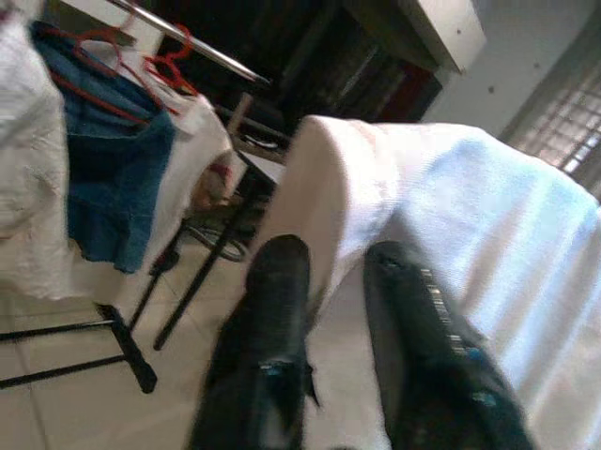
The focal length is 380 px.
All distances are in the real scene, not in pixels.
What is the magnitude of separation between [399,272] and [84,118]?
0.796 meters

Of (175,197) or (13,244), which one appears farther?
(175,197)

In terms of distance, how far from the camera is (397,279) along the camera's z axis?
0.074 meters

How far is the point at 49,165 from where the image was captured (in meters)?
0.579

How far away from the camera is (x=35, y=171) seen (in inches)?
22.70

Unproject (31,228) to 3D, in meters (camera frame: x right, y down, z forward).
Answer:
(-0.453, -0.006, 0.629)

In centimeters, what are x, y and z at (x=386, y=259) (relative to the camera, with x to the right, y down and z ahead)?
(1.7, 0.6, 8.0)

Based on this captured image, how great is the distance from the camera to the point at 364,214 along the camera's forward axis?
0.092 meters

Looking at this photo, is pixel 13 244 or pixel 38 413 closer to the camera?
pixel 13 244

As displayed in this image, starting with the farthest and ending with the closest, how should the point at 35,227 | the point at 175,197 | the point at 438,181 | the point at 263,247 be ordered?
the point at 175,197, the point at 35,227, the point at 438,181, the point at 263,247

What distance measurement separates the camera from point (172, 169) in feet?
2.663

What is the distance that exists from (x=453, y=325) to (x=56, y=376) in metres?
1.114

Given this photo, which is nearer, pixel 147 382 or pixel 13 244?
pixel 13 244

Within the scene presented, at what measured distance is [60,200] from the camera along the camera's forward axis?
0.614 m

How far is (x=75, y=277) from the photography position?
32.82 inches

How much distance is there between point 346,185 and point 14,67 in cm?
61.8

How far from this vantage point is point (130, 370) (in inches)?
41.59

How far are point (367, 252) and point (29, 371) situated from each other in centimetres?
109.8

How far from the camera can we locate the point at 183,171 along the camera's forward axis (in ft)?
2.676

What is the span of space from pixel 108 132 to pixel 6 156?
0.185m

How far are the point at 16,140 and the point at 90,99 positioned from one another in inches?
6.76

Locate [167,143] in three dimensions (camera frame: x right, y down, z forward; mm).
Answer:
(-259, -167, 720)

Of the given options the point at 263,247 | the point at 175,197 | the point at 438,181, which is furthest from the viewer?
the point at 175,197
